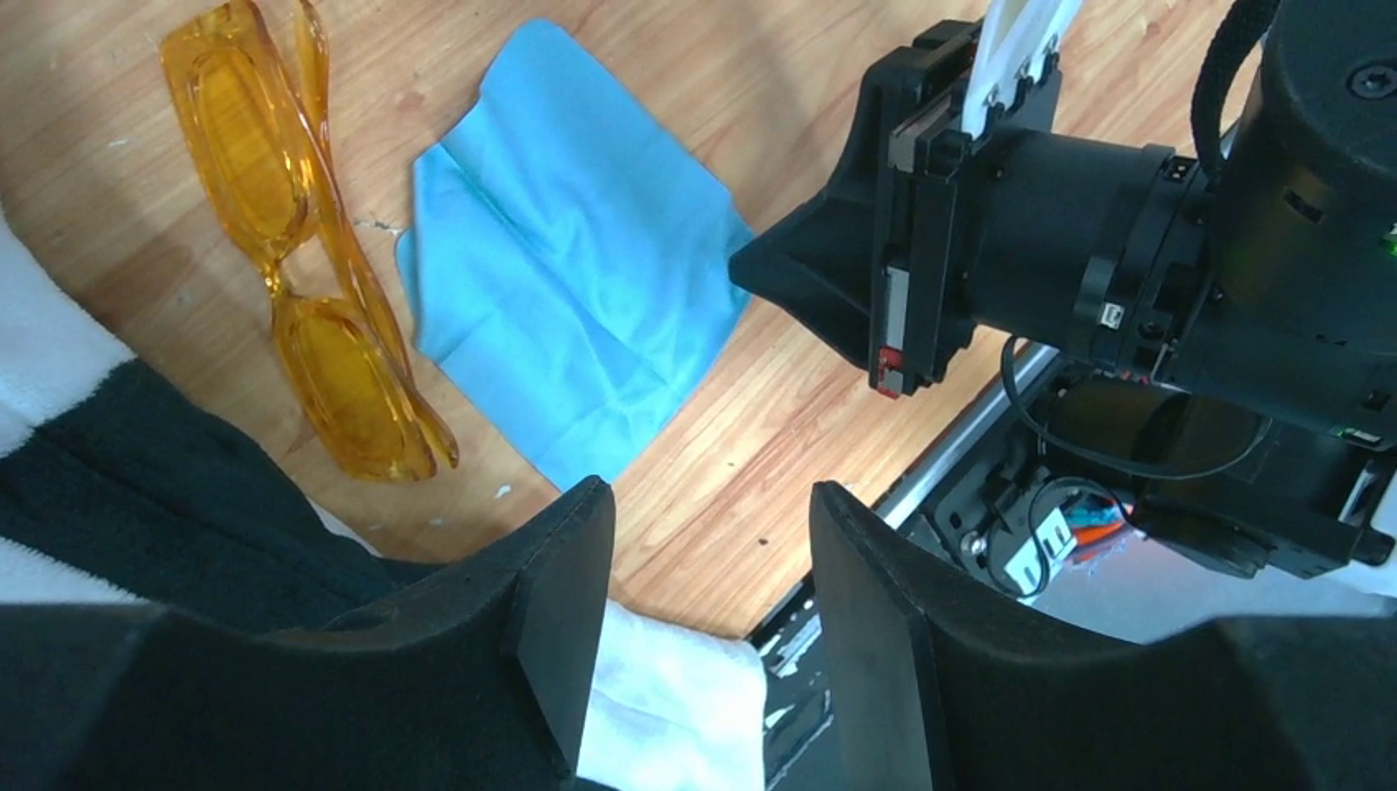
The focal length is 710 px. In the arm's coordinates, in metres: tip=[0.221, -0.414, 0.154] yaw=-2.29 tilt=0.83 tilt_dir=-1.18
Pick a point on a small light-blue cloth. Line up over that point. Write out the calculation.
Small light-blue cloth: pixel (579, 231)
Where the gripper would land: (552, 396)
Offset right in the picture ≈ 0.010 m
Offset up in the picture ≈ 0.062 m
Picture right, in the arm's axes = (cos(yaw), sin(yaw)) = (cos(-2.29), sin(-2.29)) = (-0.659, -0.752)
Picture up, in the arm's axes = (-sin(yaw), cos(yaw)) = (0.752, -0.659)
Move = offset right * picture right + offset up * picture up = 0.010 * (-0.659, -0.752) + 0.062 * (0.752, -0.659) = (0.040, -0.048) m
Target = tip + move = (0.221, -0.414) + (0.040, -0.048) = (0.261, -0.462) m
Distance to move = sqrt(0.040^2 + (-0.048)^2) = 0.062 m
Already lined up (within 0.02 m)? 0.062 >= 0.02, so no
